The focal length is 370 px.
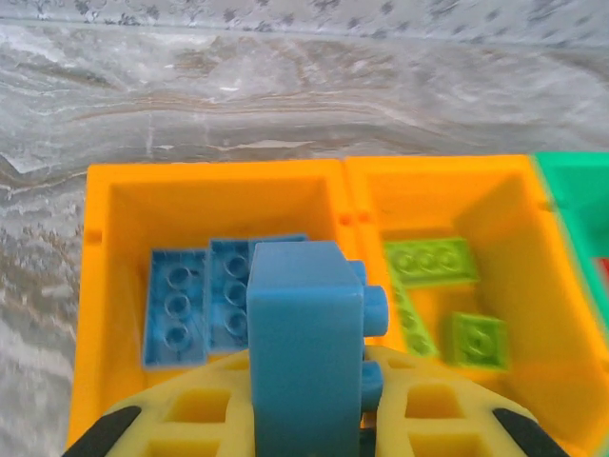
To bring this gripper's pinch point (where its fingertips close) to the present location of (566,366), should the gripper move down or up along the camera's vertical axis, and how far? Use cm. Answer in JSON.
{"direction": "down", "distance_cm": 3.9}

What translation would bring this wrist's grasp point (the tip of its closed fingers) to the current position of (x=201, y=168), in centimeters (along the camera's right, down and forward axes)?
(-5.2, -6.4, 8.4)

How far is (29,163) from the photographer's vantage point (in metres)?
0.239

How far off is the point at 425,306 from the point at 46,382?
23.0 centimetres

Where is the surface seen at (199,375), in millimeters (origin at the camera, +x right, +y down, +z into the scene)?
(-22, 29, 75)

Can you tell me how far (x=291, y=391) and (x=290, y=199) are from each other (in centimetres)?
14.2

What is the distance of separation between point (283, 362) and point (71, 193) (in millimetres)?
233

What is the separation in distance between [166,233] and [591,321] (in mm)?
227

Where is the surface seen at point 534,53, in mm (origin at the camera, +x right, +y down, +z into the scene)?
(238, -185, 389)

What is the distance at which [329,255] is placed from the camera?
0.079m

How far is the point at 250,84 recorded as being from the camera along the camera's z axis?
0.298 metres

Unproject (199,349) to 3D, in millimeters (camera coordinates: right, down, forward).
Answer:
(-58, 63, 195)

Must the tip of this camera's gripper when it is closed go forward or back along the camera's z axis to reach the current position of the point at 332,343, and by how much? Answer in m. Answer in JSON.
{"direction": "back", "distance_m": 0.030}

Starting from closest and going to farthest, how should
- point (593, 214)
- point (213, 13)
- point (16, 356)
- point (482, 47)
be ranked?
point (16, 356)
point (593, 214)
point (213, 13)
point (482, 47)

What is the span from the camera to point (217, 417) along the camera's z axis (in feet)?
0.227

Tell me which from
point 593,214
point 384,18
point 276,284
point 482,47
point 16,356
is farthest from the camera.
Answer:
point 482,47

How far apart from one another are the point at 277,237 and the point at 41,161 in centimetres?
16.5

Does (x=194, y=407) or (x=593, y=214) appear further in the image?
(x=593, y=214)

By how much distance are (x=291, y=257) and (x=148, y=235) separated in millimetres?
148

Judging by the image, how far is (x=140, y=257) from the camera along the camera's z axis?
0.197 m

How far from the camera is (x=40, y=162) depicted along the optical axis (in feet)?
0.789

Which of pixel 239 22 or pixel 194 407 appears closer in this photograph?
pixel 194 407

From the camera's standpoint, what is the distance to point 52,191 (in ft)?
0.772

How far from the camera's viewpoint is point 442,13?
1.185 feet

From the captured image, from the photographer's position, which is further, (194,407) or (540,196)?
(540,196)

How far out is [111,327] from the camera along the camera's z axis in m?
0.151

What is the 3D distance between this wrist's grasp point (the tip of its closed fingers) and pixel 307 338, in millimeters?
35
